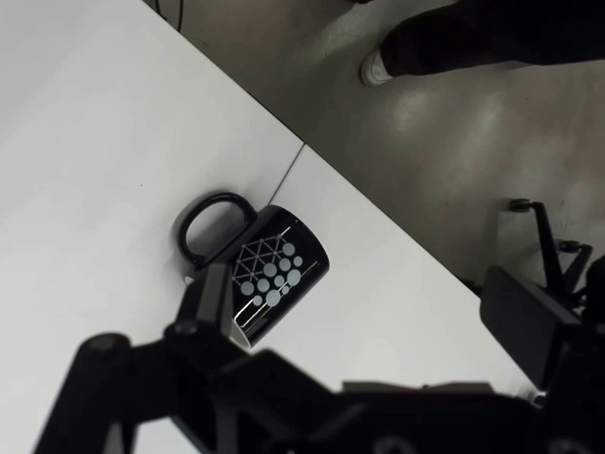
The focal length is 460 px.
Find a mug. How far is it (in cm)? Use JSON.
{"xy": [276, 257], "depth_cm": 36.6}
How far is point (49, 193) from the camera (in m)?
0.358
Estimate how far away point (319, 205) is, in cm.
47.9
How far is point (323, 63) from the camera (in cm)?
134.0
